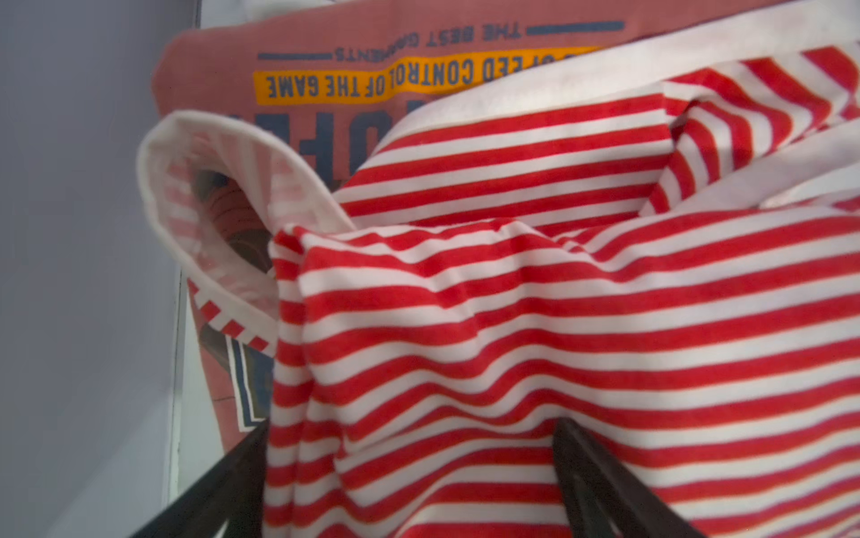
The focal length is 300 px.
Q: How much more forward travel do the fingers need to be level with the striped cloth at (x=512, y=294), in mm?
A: 8 mm.
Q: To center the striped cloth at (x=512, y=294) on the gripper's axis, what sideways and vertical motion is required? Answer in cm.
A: The gripper should go 2.5 cm to the right and 4.4 cm up.
